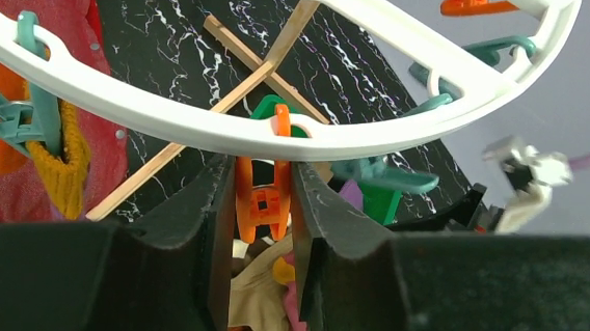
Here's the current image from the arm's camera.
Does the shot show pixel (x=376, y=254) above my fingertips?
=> no
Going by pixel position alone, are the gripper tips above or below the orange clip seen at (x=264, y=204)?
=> above
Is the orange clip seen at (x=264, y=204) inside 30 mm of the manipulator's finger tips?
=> yes
